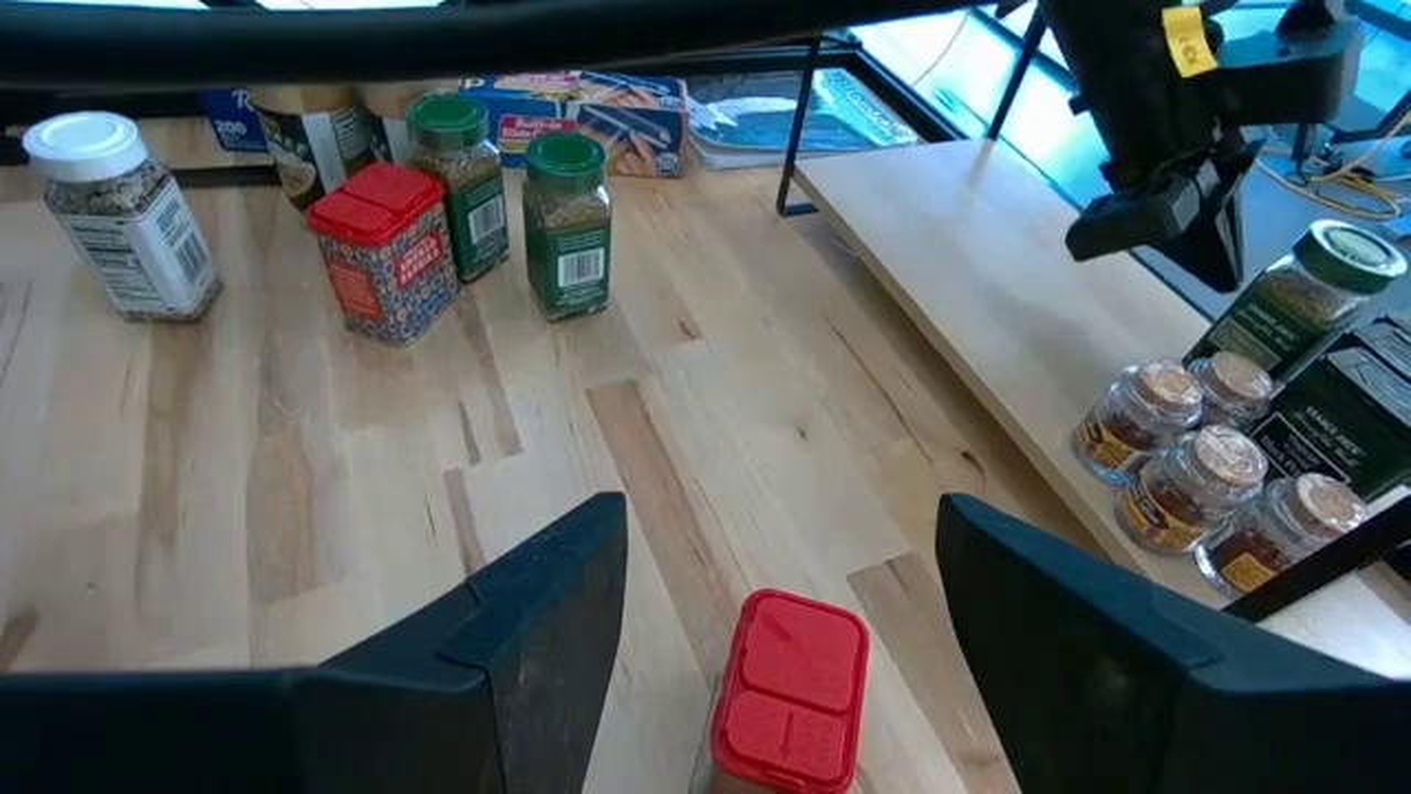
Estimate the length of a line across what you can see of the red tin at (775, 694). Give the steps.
Actual span ≈ 5.0 cm
Edges: (718, 688), (863, 704)
Span in the image = √((863 - 718)² + (704 - 688)²) = 146 px
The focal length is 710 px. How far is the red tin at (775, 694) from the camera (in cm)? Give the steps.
Depth = focal length × actual span / span in the image = 710 × 5.0 / 146 = 24.3 cm
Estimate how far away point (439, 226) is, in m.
0.414
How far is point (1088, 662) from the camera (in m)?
0.069
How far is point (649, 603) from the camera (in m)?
0.341
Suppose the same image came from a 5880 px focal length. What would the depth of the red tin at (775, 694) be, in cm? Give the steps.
Depth = focal length × actual span / span in the image = 5880 × 5.0 / 146 = 201.4 cm
